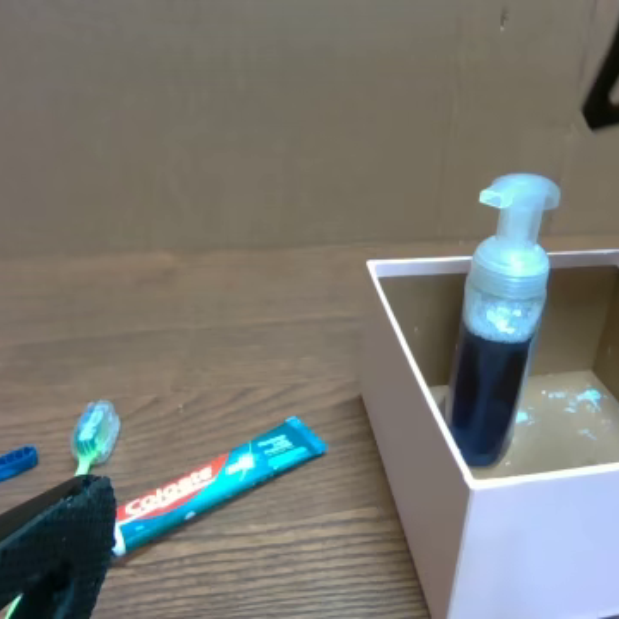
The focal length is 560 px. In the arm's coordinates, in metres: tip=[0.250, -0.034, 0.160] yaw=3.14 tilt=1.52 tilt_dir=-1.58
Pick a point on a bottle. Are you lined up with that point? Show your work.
Bottle: pixel (501, 327)
Spot straight below the gripper: below the image
Gap right in the image: about 0.070 m
Gap up in the image: about 0.183 m
Image right, in the arm's axes = (cos(yaw), sin(yaw)) = (cos(3.14), sin(3.14)) = (-1.000, 0.002)
Image up, in the arm's axes = (-sin(yaw), cos(yaw)) = (-0.002, -1.000)
Move = gap right * image right + gap up * image up = 0.070 * (-1.000, 0.002) + 0.183 * (-0.002, -1.000) = (-0.070, -0.183) m
Target = tip + move = (0.250, -0.034) + (-0.070, -0.183) = (0.180, -0.217) m
Distance to move = sqrt((-0.070)^2 + (-0.183)^2) = 0.196 m
Lined up (within 0.02 m)? 0.196 >= 0.02, so no
